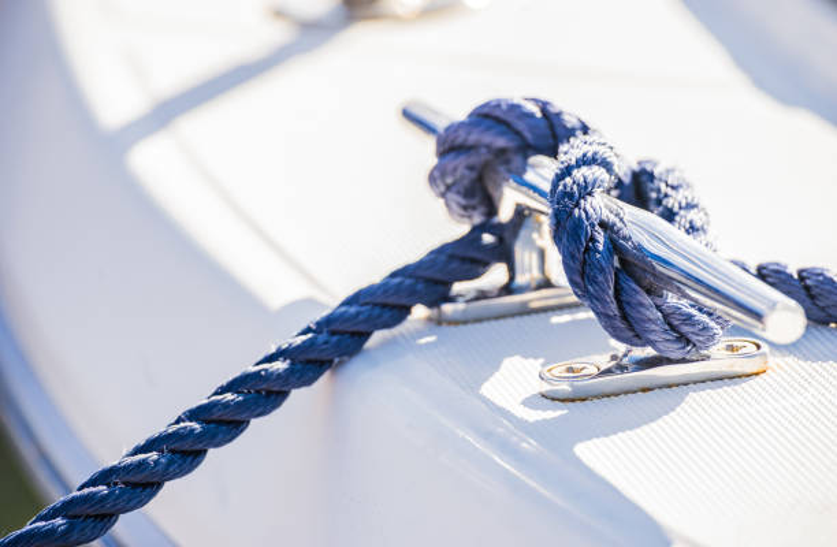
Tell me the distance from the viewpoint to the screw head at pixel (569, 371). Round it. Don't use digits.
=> Fifty-eight centimetres.
